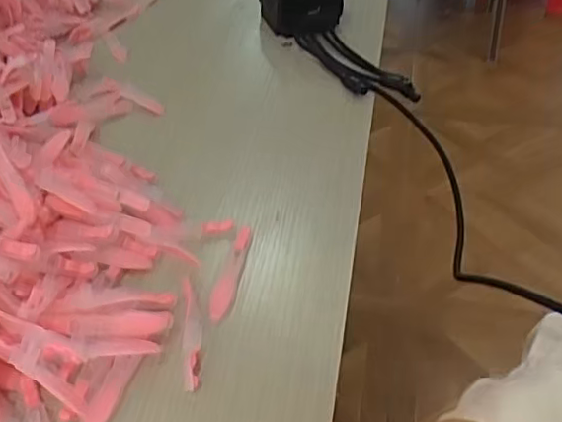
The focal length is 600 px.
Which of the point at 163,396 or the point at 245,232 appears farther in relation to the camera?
the point at 245,232

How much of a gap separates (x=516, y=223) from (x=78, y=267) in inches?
51.12

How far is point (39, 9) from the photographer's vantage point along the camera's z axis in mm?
673

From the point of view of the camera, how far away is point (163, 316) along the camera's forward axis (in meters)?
0.360

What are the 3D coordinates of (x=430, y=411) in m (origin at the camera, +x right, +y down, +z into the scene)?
(0.274, 0.374, 1.158)

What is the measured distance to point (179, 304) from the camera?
0.383 metres

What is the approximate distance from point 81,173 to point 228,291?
14.6 centimetres

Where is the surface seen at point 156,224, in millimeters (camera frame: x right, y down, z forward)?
(-90, 10, 421)

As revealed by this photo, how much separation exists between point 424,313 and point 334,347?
38.36 inches

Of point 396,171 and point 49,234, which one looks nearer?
point 49,234

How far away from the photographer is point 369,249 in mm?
1409

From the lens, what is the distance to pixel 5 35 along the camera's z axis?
0.585 metres

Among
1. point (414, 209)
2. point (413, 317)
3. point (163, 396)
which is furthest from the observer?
point (414, 209)

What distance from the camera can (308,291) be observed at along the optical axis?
40.0 centimetres

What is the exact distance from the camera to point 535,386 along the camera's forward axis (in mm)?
306

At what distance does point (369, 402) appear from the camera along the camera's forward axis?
1.202 m

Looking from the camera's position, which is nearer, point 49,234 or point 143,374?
point 143,374

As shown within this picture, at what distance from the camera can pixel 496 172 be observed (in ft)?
5.374

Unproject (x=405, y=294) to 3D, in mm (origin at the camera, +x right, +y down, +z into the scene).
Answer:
(264, 179, 1335)

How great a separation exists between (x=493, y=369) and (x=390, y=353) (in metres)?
0.196

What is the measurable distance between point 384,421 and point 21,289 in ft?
3.220

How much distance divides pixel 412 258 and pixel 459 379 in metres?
0.286

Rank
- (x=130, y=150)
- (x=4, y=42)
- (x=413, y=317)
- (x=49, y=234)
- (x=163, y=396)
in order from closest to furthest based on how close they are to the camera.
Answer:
(x=163, y=396) → (x=49, y=234) → (x=4, y=42) → (x=130, y=150) → (x=413, y=317)
